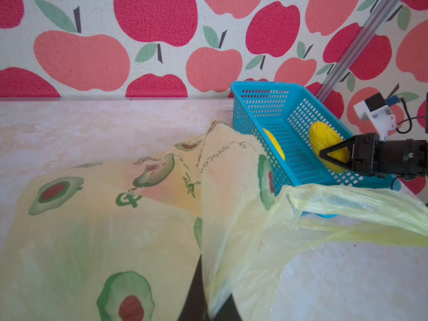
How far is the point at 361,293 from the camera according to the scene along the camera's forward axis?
0.325 meters

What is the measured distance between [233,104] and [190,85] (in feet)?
0.469

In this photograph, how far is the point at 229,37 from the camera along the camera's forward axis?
49.8cm

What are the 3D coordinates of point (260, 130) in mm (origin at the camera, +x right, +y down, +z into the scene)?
(92, -56, 358)

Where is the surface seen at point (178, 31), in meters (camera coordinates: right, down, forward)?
(-0.089, -0.300, 0.440)

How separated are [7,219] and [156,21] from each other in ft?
1.460

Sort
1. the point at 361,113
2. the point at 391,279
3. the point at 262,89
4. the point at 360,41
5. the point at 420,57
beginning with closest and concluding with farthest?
the point at 361,113, the point at 391,279, the point at 262,89, the point at 420,57, the point at 360,41

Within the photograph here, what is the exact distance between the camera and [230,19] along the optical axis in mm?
467

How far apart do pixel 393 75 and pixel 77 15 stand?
0.892m

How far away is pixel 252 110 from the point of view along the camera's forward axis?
52.4 cm

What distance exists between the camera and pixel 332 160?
37.4 centimetres

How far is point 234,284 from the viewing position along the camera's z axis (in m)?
0.074

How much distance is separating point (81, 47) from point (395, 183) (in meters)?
0.709

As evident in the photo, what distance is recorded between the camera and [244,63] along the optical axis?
57.2 cm

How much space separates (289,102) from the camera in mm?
556

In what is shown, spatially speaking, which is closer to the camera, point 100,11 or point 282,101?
point 100,11

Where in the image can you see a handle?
(373,211)

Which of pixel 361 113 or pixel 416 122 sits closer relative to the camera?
pixel 361 113
